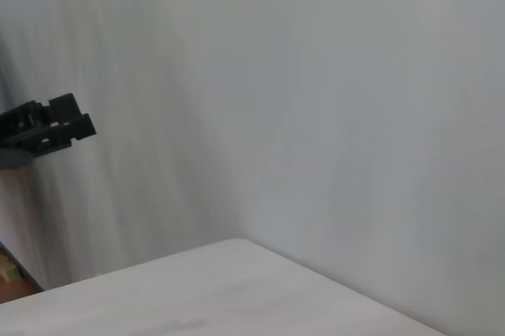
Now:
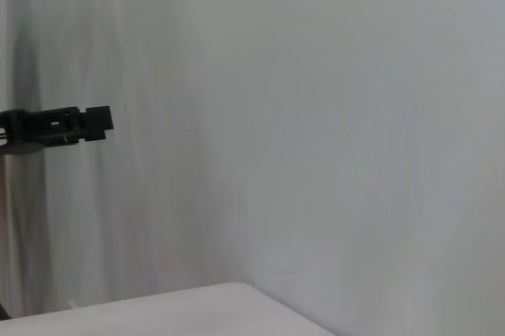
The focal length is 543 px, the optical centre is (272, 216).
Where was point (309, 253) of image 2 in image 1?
[296, 202]
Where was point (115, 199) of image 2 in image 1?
[119, 171]
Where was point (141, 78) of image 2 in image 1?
[122, 47]
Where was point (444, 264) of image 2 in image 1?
[416, 198]
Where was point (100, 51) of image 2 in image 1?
[82, 25]
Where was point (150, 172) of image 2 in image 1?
[145, 140]
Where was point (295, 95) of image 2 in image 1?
[261, 46]
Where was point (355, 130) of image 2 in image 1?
[320, 74]
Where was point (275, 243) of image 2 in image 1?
[264, 195]
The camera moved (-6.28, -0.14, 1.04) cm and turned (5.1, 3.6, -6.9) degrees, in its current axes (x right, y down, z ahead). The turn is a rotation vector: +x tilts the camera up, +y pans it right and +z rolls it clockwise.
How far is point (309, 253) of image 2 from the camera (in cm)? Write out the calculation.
Match in image 1: (296, 202)
Lens distortion: small
Without the rotation = (296, 202) rotated by (-5.1, -3.6, 6.9) degrees = (261, 251)
Disparity in x = 261 - 309 = -48 px
Pixels from centre = 261 - 272 = -11 px
Depth = (focal length * move right - pixels from centre * move ahead) / disparity = (543 * (-6.28) - (-11) * 1.04) / (-48) = (-3410.04 - (-11.44)) / (-48) = -3398.6 / (-48) = 70.8 cm
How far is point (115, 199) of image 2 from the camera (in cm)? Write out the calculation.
Match in image 1: (119, 171)
Lens distortion: small
Without the rotation = (119, 171) rotated by (-5.1, -3.6, 6.9) degrees = (86, 199)
Disparity in x = 86 - 115 = -29 px
Pixels from centre = 86 - 272 = -186 px
Depth = (focal length * move right - pixels from centre * move ahead) / disparity = (543 * (-6.28) - (-186) * 1.04) / (-29) = (-3410.04 - (-193.44)) / (-29) = -3216.6 / (-29) = 110.9 cm
